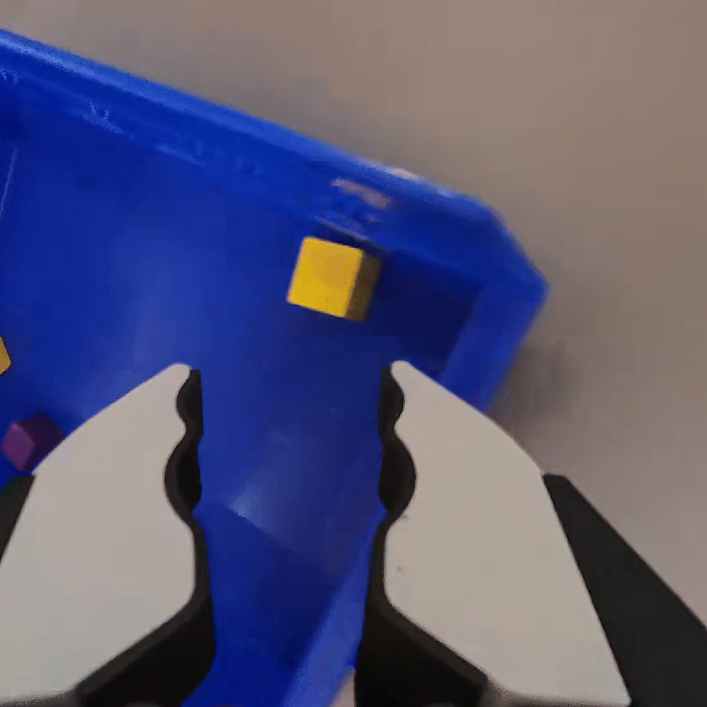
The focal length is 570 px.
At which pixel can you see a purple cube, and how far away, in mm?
(25, 442), 272 mm

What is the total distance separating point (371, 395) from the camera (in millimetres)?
236

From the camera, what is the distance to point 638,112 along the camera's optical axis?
21.0cm

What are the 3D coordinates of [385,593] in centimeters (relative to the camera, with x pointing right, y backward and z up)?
(0.4, -7.1, -3.1)

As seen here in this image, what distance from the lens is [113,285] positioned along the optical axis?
282mm

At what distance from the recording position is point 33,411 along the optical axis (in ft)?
0.98

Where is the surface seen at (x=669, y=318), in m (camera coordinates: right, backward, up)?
(0.104, -0.205, 0.010)

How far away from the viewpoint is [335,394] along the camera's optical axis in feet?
0.79

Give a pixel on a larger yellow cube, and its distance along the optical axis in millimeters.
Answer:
(330, 280), 215 millimeters

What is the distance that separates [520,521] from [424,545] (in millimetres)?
15

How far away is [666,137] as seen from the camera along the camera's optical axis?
0.21 metres

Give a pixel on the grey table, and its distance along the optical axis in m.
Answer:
[573,26], 0.217 m

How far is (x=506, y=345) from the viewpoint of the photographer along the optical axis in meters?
0.17

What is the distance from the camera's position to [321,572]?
242 mm
